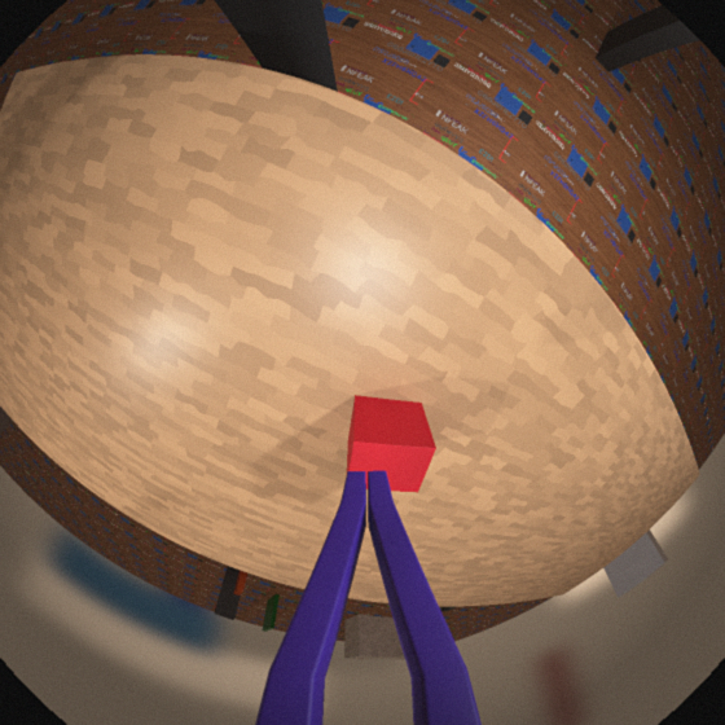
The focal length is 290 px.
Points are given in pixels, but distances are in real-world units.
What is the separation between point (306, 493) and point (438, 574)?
0.30 m

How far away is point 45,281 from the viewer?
16.5 cm

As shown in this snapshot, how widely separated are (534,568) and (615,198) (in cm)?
121.9

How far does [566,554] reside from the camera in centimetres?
40.6

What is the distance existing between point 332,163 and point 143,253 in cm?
15.6

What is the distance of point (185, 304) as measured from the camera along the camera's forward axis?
0.19 metres

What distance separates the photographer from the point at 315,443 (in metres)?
0.24

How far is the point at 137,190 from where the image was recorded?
0.479 ft

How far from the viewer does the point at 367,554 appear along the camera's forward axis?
33.4cm

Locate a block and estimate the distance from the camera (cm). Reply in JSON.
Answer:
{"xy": [390, 440], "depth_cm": 17.8}

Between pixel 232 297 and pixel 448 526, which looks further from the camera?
pixel 448 526

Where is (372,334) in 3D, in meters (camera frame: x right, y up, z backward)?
(0.007, 0.019, -0.201)

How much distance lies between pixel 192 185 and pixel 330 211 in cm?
10.2

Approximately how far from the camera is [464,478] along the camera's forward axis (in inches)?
10.51

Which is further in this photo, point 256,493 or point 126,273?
point 256,493

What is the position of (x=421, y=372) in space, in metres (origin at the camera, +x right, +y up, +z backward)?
(0.044, -0.007, -0.214)

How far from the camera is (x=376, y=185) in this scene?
6.20 inches

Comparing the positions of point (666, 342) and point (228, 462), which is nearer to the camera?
point (228, 462)
